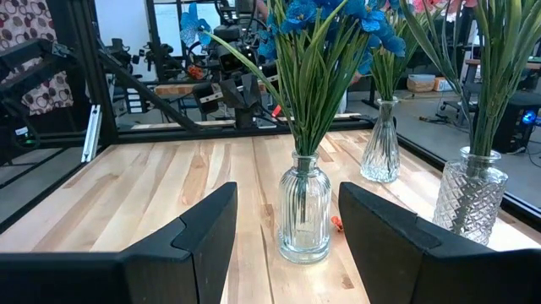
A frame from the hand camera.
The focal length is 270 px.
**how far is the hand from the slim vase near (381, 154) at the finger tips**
426 millimeters.

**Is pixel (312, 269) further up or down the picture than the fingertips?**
Down.

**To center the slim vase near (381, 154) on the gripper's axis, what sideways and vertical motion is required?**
Right: 191 millimeters / down: 122 millimeters.

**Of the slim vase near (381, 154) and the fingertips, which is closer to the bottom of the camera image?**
The fingertips.

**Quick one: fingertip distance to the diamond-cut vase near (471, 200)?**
254 millimeters.

